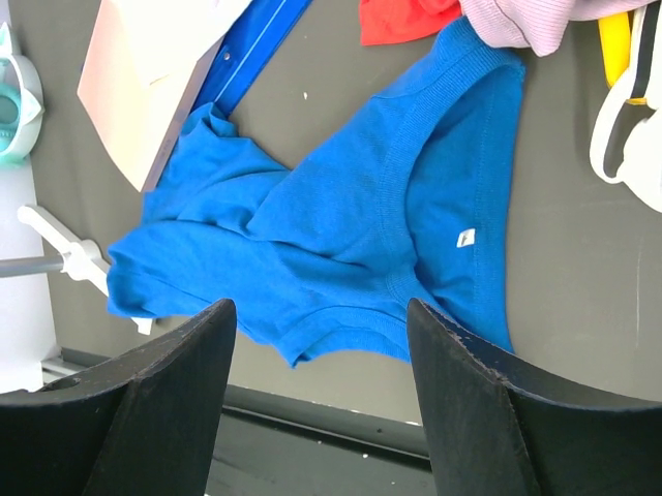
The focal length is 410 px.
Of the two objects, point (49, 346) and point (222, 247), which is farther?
point (49, 346)

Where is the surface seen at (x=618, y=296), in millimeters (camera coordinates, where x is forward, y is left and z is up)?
(263, -188, -29)

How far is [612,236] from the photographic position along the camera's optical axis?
0.261 metres

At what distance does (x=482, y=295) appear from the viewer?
0.303m

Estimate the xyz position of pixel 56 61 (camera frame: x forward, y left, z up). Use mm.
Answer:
(608, 417, 288)

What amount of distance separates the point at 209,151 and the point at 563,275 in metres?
0.341

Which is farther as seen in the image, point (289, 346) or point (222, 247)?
point (222, 247)

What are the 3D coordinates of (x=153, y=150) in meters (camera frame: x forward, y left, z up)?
(0.441, 0.194, 0.111)

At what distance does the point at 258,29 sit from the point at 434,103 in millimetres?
210

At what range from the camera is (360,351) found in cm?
37.6

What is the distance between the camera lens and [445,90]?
0.260 meters

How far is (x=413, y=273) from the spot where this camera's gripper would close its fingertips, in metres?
0.179

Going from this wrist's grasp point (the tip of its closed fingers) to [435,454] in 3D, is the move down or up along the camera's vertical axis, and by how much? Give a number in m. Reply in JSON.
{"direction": "down", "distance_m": 0.036}

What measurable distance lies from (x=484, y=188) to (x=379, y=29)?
154 mm

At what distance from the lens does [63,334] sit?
69.9cm

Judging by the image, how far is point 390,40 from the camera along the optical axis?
0.320m

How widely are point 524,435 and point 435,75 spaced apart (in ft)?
0.809

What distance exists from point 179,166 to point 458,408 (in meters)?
0.432

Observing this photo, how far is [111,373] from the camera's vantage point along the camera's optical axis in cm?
8.0

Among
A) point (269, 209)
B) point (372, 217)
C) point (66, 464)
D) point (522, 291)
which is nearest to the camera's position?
point (66, 464)

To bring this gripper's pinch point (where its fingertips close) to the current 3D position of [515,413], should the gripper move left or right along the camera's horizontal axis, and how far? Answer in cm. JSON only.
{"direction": "right", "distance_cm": 3.4}

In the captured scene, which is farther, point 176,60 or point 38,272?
point 38,272

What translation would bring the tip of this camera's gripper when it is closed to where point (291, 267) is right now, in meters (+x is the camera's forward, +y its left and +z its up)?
(0.218, 0.032, 0.006)

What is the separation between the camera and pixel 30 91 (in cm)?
61.9

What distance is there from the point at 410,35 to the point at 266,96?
0.509 feet

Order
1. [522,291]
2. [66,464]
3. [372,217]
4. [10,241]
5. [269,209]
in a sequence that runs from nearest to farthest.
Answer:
[66,464] < [522,291] < [372,217] < [269,209] < [10,241]

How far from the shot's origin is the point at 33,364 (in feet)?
2.464
